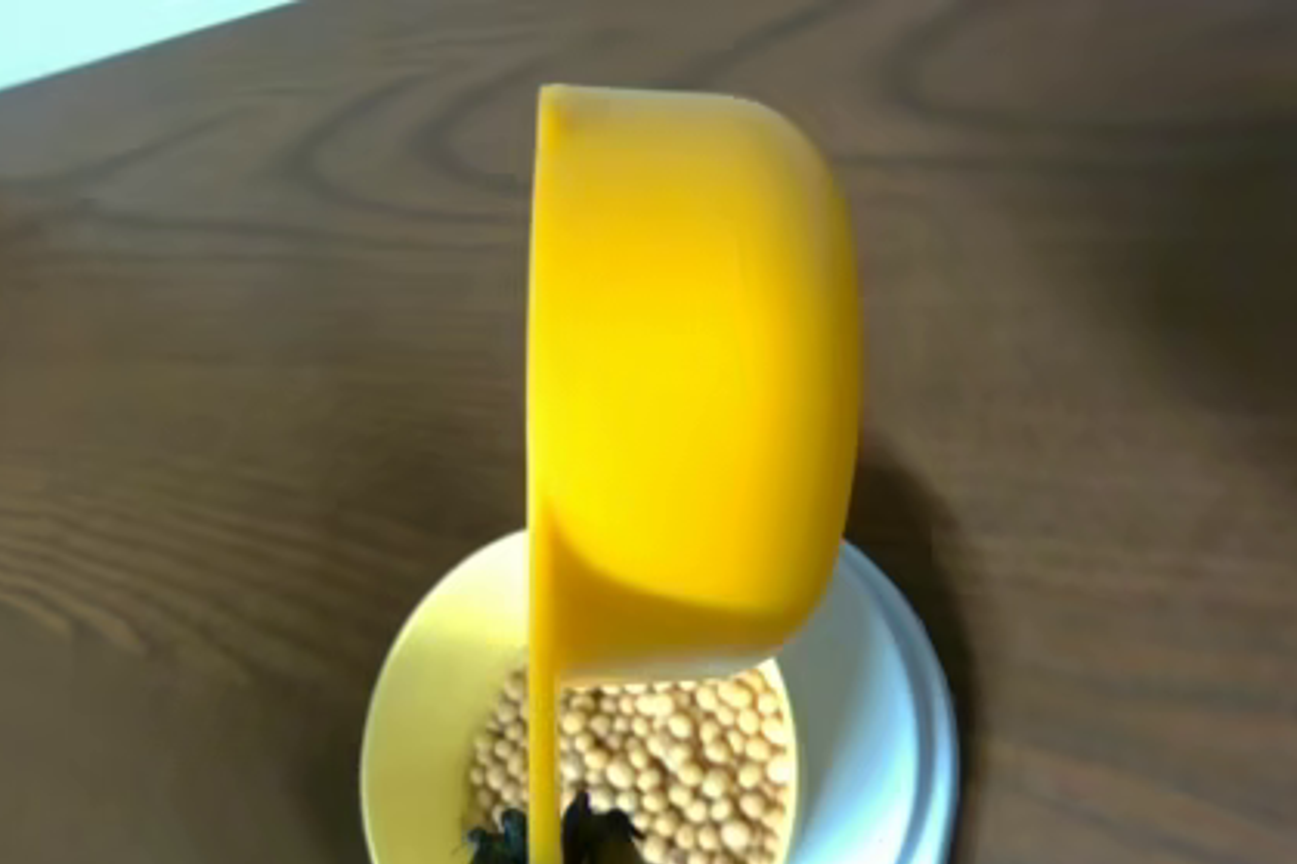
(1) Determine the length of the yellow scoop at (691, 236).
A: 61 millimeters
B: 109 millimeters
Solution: A
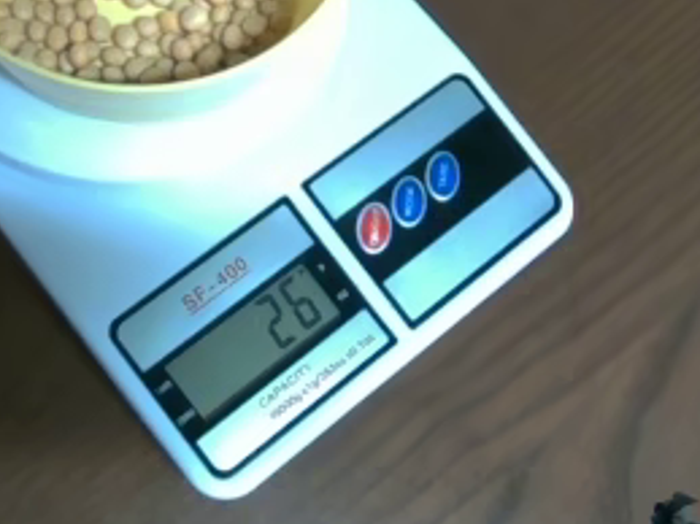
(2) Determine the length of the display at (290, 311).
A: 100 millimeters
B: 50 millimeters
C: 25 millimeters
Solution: B
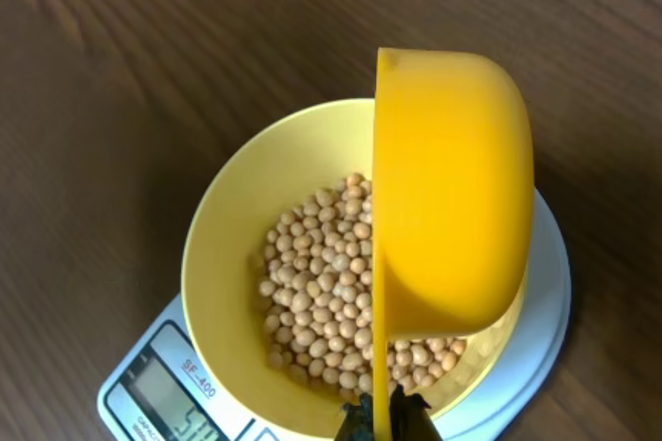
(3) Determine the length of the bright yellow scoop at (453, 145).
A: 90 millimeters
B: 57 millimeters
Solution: B
